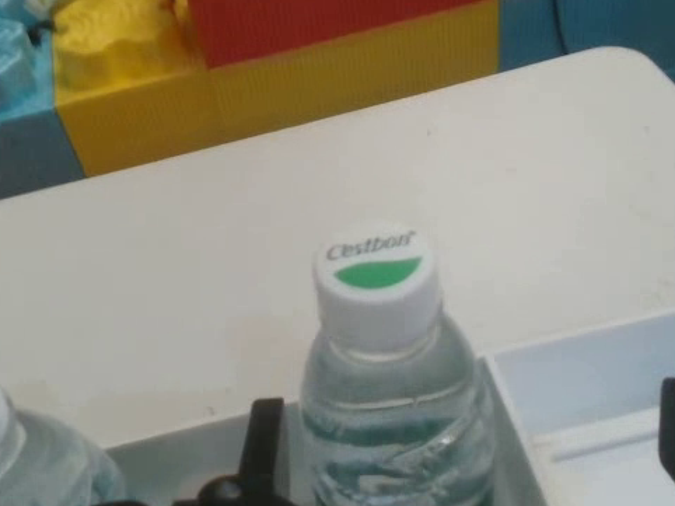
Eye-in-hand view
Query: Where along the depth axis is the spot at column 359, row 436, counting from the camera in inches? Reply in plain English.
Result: It's about 9 in away.
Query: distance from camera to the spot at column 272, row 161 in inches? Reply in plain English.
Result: Maybe 22 in.
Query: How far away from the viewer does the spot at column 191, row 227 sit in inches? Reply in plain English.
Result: The camera is 20 in from the spot at column 191, row 227.
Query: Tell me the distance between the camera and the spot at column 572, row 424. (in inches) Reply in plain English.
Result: Around 14 in.
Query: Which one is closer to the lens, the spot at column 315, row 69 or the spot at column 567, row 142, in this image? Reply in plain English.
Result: That would be the spot at column 567, row 142.
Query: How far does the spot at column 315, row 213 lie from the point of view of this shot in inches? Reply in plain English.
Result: About 20 in.
